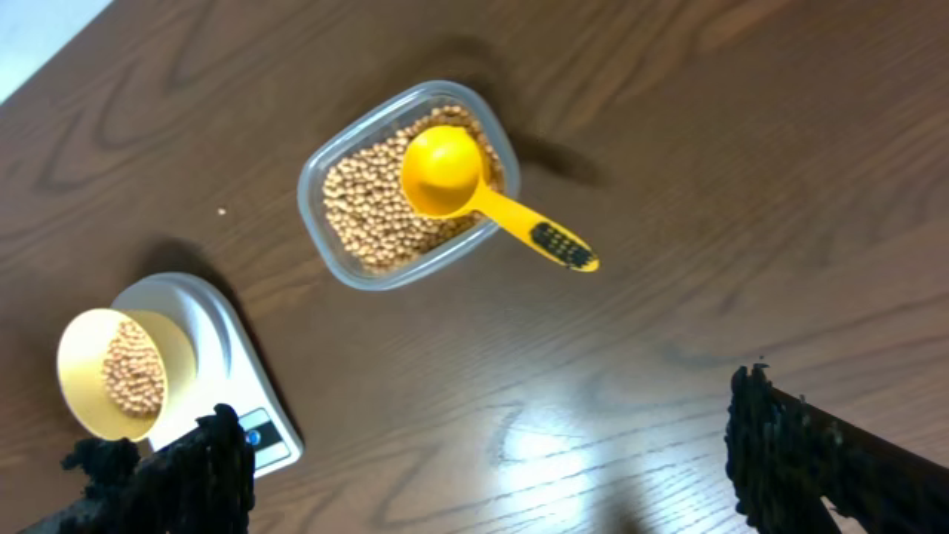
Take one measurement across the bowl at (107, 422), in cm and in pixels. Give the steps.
Real size ~ 12.4 cm
Edges: (58, 374), (194, 374)
Size in the image = 194 - 58 = 136 px
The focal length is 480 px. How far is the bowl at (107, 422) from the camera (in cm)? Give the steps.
Distance from the camera = focal length * real size / size in the image = 480 * 12.4 / 136 = 43.8 cm
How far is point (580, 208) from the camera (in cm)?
38.4
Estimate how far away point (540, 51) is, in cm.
38.1
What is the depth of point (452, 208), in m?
0.352
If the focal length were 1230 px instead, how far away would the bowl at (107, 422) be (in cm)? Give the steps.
Distance from the camera = focal length * real size / size in the image = 1230 * 12.4 / 136 = 112.1 cm
